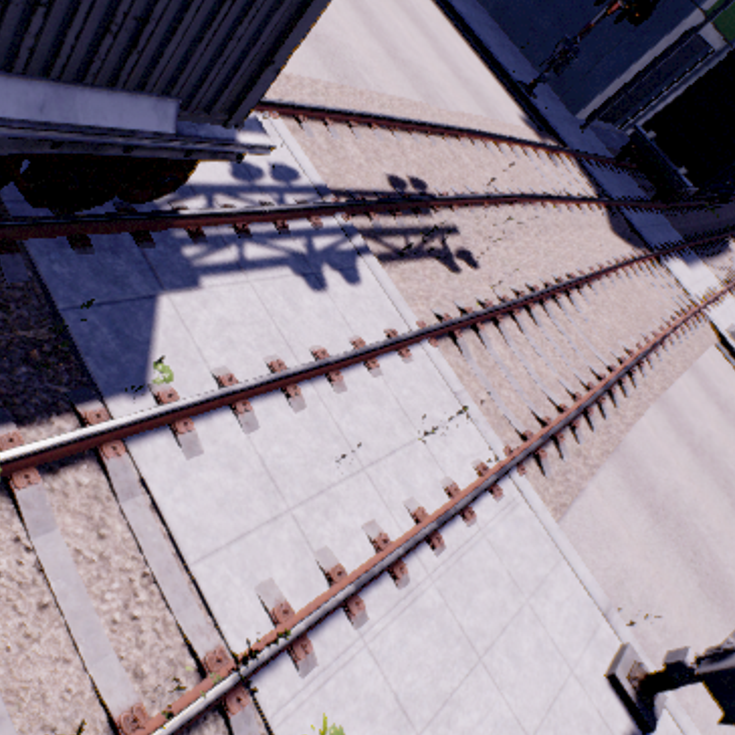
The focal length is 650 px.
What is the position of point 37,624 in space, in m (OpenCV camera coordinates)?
(-2.20, 1.71, 4.05)

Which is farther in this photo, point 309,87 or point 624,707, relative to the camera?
point 309,87

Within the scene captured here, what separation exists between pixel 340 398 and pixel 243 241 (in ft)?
7.48

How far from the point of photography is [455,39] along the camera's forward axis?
22.4 metres

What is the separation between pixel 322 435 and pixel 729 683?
460 cm

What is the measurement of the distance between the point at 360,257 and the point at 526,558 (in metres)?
4.54

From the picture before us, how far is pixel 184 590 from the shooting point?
4.89m

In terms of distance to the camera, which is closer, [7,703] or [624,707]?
[7,703]

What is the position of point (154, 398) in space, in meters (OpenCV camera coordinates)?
(-1.94, 0.28, 5.59)

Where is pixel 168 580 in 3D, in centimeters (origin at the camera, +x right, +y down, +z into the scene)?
(-155, 164, 483)

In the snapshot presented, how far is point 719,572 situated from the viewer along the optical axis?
12446 millimetres

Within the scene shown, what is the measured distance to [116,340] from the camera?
5.63m

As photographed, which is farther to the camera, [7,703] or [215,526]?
[215,526]

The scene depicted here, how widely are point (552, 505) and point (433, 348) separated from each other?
2736mm

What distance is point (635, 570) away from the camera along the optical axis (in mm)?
10441

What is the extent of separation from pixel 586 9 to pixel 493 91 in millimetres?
7432

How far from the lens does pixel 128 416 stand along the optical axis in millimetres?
5036

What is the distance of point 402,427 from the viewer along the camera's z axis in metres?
7.94

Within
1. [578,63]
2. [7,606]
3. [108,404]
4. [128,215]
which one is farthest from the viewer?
[578,63]

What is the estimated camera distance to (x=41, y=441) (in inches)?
173

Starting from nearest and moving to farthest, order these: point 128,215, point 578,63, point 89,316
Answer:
1. point 89,316
2. point 128,215
3. point 578,63

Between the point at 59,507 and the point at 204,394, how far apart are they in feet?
5.40

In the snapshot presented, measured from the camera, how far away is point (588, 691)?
25.1 feet
